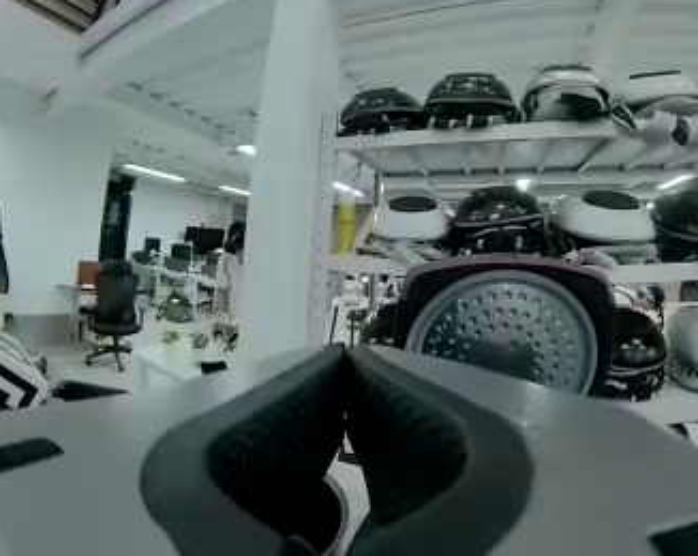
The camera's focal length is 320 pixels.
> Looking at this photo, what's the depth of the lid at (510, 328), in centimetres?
The lid at (510, 328) sits about 37.9 centimetres away.
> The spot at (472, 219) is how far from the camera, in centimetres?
The spot at (472, 219) sits about 97.6 centimetres away.
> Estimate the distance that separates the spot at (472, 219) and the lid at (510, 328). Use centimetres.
67.3 centimetres
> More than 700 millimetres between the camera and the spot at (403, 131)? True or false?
true
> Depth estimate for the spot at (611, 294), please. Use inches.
Around 12.6 inches.
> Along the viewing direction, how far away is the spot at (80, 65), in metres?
Roughly 1.911 metres.
